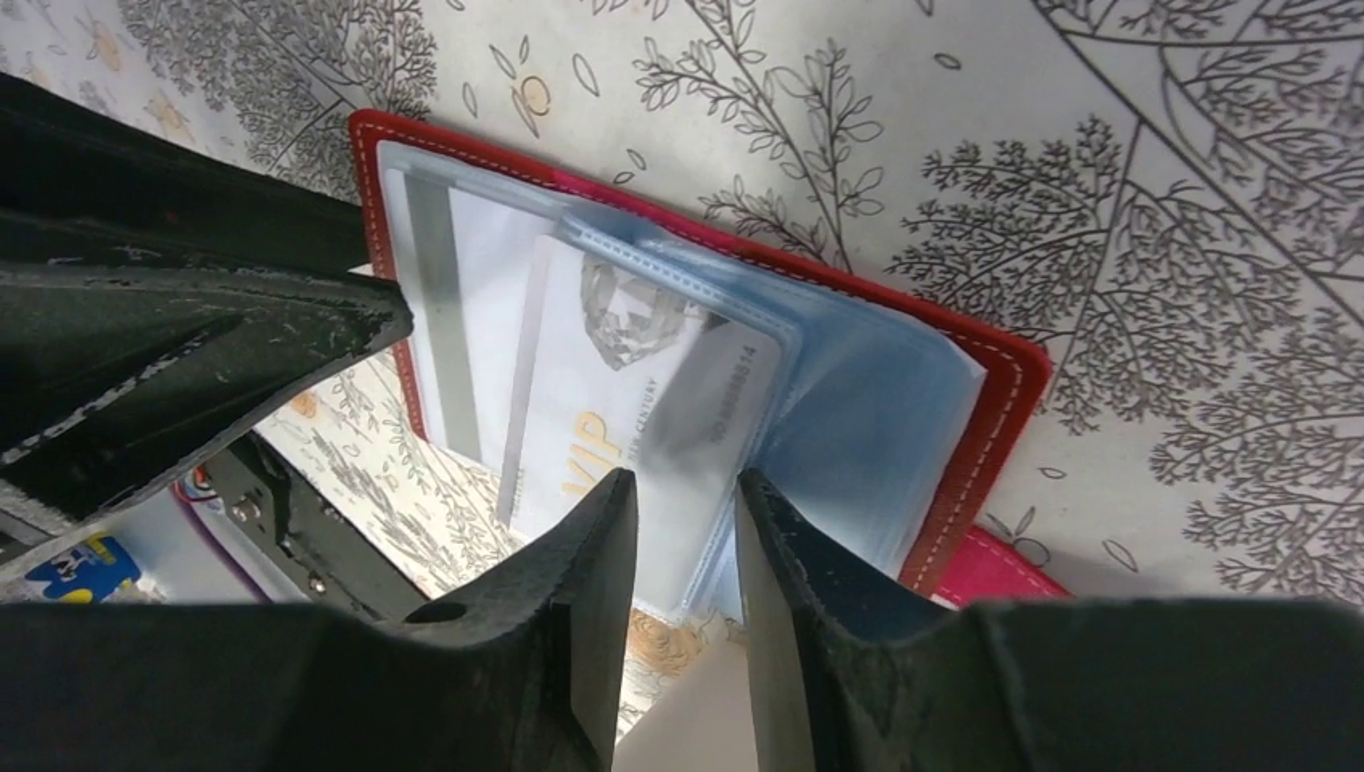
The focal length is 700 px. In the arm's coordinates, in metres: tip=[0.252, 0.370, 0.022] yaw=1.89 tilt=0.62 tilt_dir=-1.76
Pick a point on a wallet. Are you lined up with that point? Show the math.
Wallet: at (628, 242)
Going straight down, the gripper lands at: (696, 466)
Offset right in the image ≈ -0.016 m
Offset up in the image ≈ 0.047 m
Image right, in the arm's axes = (cos(yaw), sin(yaw)) = (cos(1.89), sin(1.89)) = (-0.314, 0.949)
Image up, in the arm's axes = (-sin(yaw), cos(yaw)) = (-0.949, -0.314)
Move = offset right * image right + offset up * image up = -0.016 * (-0.314, 0.949) + 0.047 * (-0.949, -0.314) = (-0.040, -0.030) m
Target = tip + move = (0.252, 0.370) + (-0.040, -0.030) = (0.212, 0.340) m
Distance to move = sqrt((-0.040)^2 + (-0.030)^2) = 0.050 m
Lined up (within 0.02 m)? 0.050 >= 0.02, so no
